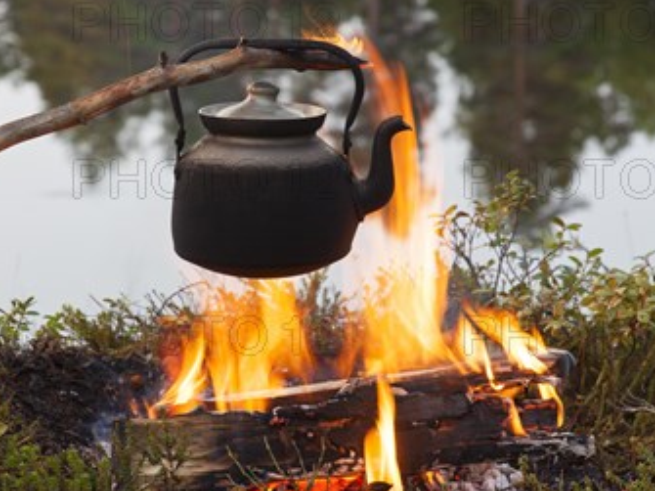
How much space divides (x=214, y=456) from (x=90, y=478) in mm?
688

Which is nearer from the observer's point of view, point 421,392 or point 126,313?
point 421,392

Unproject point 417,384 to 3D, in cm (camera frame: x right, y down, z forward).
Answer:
(31, 48, 509)

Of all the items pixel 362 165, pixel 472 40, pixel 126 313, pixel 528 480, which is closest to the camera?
pixel 528 480

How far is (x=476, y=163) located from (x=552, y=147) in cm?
171

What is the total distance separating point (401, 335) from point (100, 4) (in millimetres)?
15782

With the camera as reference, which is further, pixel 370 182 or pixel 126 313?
pixel 126 313

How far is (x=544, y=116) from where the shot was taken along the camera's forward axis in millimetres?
16625

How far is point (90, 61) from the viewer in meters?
19.0

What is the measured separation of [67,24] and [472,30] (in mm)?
5721

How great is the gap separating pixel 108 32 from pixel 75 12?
1397mm

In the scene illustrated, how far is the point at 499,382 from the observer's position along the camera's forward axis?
5.21 meters

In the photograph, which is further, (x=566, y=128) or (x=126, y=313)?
(x=566, y=128)

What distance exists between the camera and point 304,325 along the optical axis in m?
6.08

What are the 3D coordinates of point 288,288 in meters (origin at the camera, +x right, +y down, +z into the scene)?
(-0.17, 0.18, 6.19)

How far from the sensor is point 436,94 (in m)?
17.9

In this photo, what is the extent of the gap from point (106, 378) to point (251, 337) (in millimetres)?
678

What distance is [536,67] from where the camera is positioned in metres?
19.0

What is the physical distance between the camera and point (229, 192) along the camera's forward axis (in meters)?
4.53

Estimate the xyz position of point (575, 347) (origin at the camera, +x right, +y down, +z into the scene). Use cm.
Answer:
(102, 42, 610)

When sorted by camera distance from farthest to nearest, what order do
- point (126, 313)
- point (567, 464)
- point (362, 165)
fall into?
point (362, 165), point (126, 313), point (567, 464)

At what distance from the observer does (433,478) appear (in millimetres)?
5247

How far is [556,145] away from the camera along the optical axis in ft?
51.4
